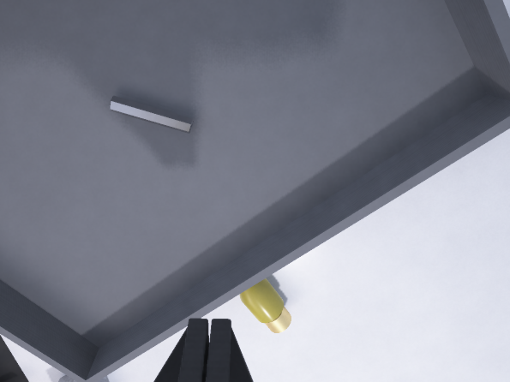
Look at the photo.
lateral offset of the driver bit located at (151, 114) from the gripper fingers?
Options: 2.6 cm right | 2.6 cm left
2.6 cm left
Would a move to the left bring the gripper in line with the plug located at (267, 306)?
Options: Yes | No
No
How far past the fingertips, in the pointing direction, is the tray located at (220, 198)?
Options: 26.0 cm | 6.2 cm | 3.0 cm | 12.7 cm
6.2 cm
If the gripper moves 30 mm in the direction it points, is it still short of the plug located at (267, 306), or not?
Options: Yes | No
Yes
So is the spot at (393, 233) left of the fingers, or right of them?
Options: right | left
right
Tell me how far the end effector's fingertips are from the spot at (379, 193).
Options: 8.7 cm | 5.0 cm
8.7 cm
